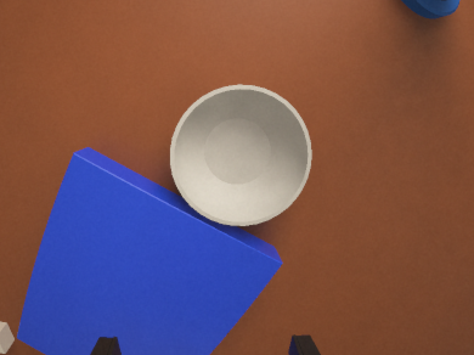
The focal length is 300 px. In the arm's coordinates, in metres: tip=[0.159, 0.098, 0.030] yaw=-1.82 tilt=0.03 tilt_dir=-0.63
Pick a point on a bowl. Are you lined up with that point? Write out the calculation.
Bowl: at (241, 155)
Spot straight below the gripper: (202, 230)
Gap right in the image ≈ 0.032 m
Gap up in the image ≈ 0.050 m
Image right, in the arm's axes = (cos(yaw), sin(yaw)) = (cos(-1.82), sin(-1.82)) = (-0.247, -0.969)
Image up, in the arm's axes = (-sin(yaw), cos(yaw)) = (0.969, -0.247)
Move = gap right * image right + gap up * image up = 0.032 * (-0.247, -0.969) + 0.050 * (0.969, -0.247) = (0.041, -0.043) m
Target = tip + move = (0.159, 0.098) + (0.041, -0.043) = (0.200, 0.055) m
Length of the move = sqrt(0.041^2 + (-0.043)^2) = 0.059 m
Lined up (within 0.02 m)? 0.059 >= 0.02, so no
